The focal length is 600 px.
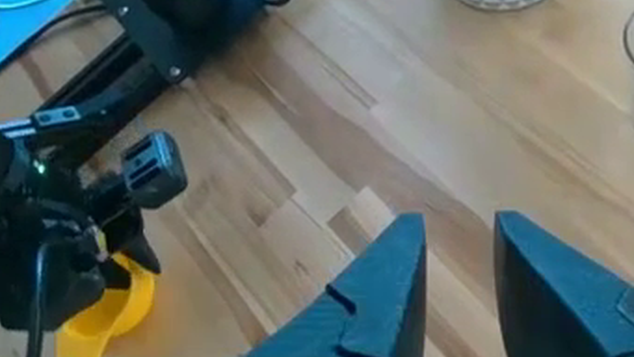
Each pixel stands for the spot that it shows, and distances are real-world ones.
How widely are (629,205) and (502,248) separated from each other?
0.37m

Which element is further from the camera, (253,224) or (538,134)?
(253,224)

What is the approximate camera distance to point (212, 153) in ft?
1.83

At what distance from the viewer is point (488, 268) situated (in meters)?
0.43

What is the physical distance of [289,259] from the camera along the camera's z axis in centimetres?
49.4

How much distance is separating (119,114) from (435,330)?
354mm

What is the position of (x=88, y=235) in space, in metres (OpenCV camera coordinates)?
(-0.136, 0.033, 0.390)

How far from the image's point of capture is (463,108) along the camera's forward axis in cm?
48.0

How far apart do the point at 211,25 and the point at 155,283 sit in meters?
0.24

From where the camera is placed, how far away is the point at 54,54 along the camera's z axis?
670 mm

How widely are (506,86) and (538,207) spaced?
0.10 meters

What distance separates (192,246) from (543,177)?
0.29 meters

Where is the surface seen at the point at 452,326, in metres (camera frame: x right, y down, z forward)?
(0.098, 0.105, 0.429)

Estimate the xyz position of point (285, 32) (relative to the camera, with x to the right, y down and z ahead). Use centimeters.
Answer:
(-2.8, -13.8, 57.3)

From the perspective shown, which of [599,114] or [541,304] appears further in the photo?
[599,114]

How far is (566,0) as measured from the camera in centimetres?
47.7

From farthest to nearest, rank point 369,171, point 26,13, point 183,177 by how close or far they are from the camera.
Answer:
point 26,13 > point 369,171 > point 183,177

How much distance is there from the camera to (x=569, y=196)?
42.6cm

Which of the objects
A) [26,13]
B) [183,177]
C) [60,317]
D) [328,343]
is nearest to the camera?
[328,343]

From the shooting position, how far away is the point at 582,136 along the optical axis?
436mm

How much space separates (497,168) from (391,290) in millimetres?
402

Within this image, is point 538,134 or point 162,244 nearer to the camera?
point 538,134

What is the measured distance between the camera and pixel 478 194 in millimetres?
453
